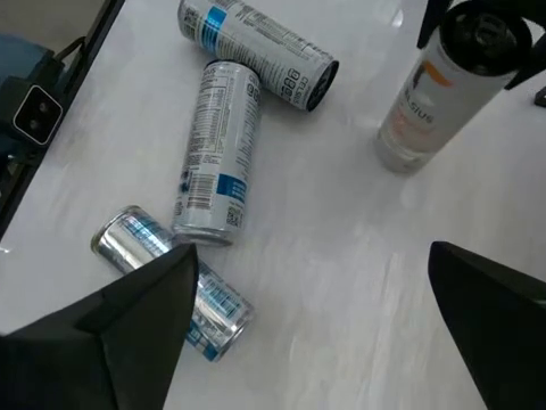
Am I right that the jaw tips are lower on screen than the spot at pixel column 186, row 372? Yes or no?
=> No
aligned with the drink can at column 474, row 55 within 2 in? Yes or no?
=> No
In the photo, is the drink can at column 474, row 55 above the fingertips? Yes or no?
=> Yes
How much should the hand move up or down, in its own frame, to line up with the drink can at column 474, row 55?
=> 2.5 in up
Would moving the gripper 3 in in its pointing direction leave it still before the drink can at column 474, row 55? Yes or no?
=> Yes
